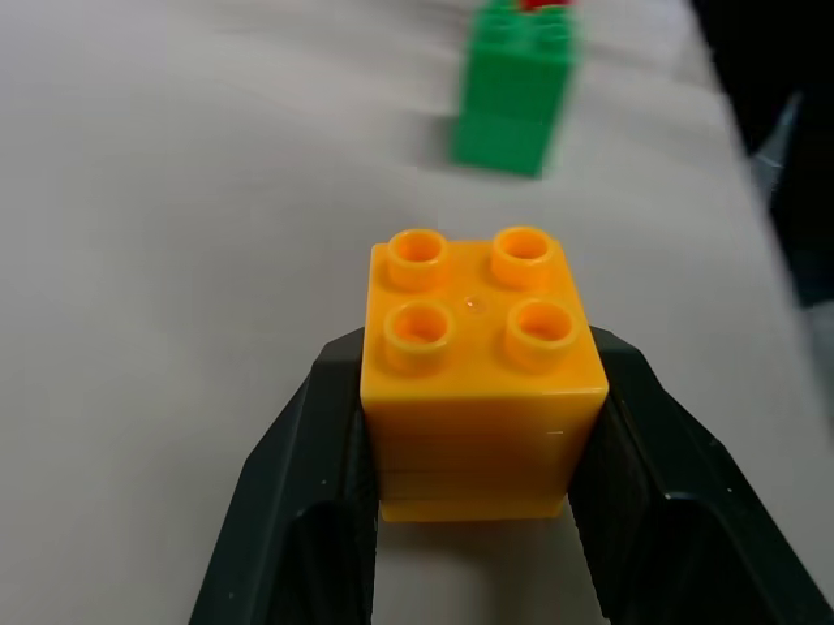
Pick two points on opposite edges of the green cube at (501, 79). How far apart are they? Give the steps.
Real span ~ 2.8 cm
Edge pixels: (463, 71), (566, 94)
Span in pixels = sqrt((566 - 463)**2 + (94 - 71)**2) = 106 px
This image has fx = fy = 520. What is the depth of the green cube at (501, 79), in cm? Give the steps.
Depth = focal length * real span / span in pixels = 520 * 2.8 / 106 = 13.7 cm
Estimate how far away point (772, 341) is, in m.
0.121
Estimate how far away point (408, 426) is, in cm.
6.9
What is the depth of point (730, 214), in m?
0.156
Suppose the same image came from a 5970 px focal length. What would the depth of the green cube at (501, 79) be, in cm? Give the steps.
Depth = focal length * real span / span in pixels = 5970 * 2.8 / 106 = 157.7 cm
